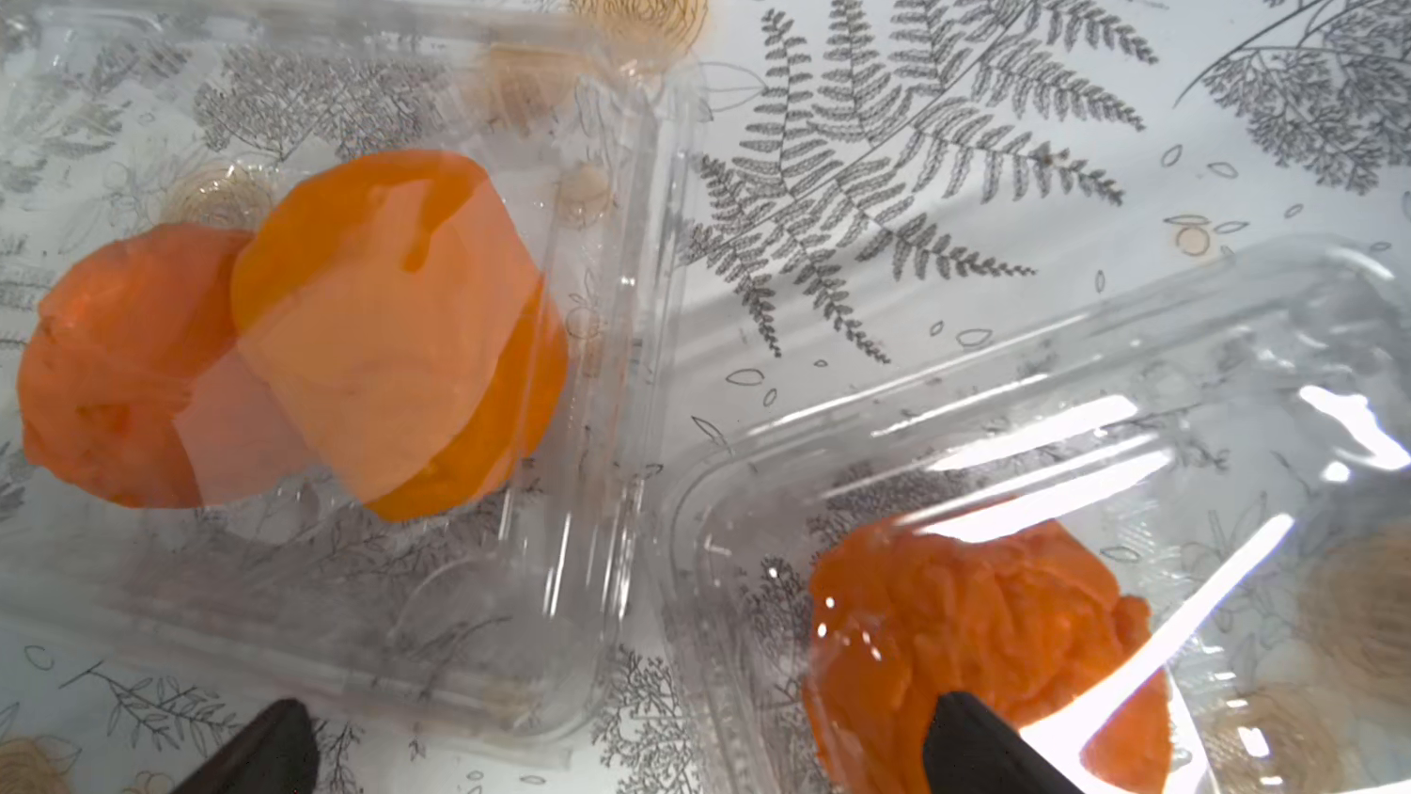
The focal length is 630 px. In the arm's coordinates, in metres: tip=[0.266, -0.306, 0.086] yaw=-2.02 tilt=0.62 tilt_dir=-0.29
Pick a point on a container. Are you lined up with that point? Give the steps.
Container: at (130, 105)
Spot straight below the gripper: (643, 609)
Error right in the picture ~ -0.168 m
Error up in the picture ~ 0.144 m
Picture right, in the arm's axes = (cos(yaw), sin(yaw)) = (cos(-2.02), sin(-2.02)) = (-0.434, -0.901)
Picture up, in the arm's axes = (-sin(yaw), cos(yaw)) = (0.901, -0.434)
Move = error right * picture right + error up * picture up = -0.168 * (-0.434, -0.901) + 0.144 * (0.901, -0.434) = (0.203, 0.089) m
Goal = tip + move = (0.266, -0.306) + (0.203, 0.089) = (0.469, -0.217) m
Distance to move = sqrt(0.203**2 + 0.089**2) = 0.222 m
Lined up (within 0.02 m)? 0.222 >= 0.02, so no
